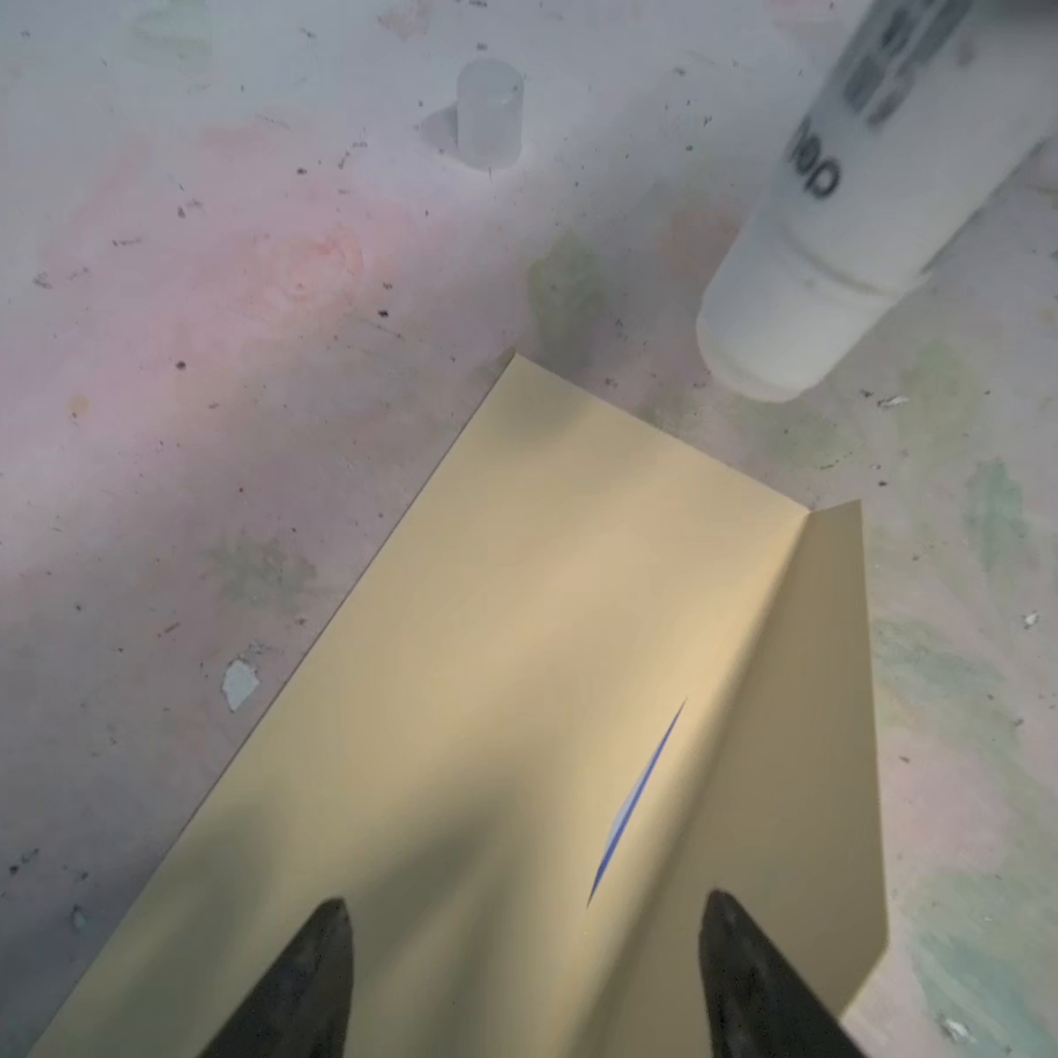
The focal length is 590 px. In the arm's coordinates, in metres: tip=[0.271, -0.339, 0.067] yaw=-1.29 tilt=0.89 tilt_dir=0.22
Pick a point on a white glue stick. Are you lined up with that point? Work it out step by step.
White glue stick: at (958, 78)
Going straight down, the gripper lands at: (499, 901)
Offset right in the image ≈ 0.039 m
Offset up in the image ≈ 0.074 m
Image right, in the arm's axes = (cos(yaw), sin(yaw)) = (cos(-1.29), sin(-1.29)) = (0.277, -0.961)
Image up, in the arm's axes = (-sin(yaw), cos(yaw)) = (0.961, 0.277)
Move = offset right · image right + offset up · image up = 0.039 · (0.277, -0.961) + 0.074 · (0.961, 0.277) = (0.082, -0.017) m
Target = tip + move = (0.271, -0.339) + (0.082, -0.017) = (0.353, -0.356) m
Length of the move = √(0.082² + (-0.017)²) = 0.084 m
Lined up (within 0.02 m)? 0.084 ≥ 0.02, so no
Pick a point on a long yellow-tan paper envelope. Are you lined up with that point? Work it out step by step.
Long yellow-tan paper envelope: at (593, 637)
Going straight down, the gripper lands at: (499, 901)
Offset right in the image ≈ 0.027 m
Offset up in the image ≈ 0.063 m
Image right, in the arm's axes = (cos(yaw), sin(yaw)) = (cos(-1.29), sin(-1.29)) = (0.277, -0.961)
Image up, in the arm's axes = (-sin(yaw), cos(yaw)) = (0.961, 0.277)
Move = offset right · image right + offset up · image up = 0.027 · (0.277, -0.961) + 0.063 · (0.961, 0.277) = (0.068, -0.008) m
Target = tip + move = (0.271, -0.339) + (0.068, -0.008) = (0.339, -0.347) m
Length of the move = √(0.068² + (-0.008)²) = 0.068 m
Lined up (within 0.02 m)? 0.068 ≥ 0.02, so no
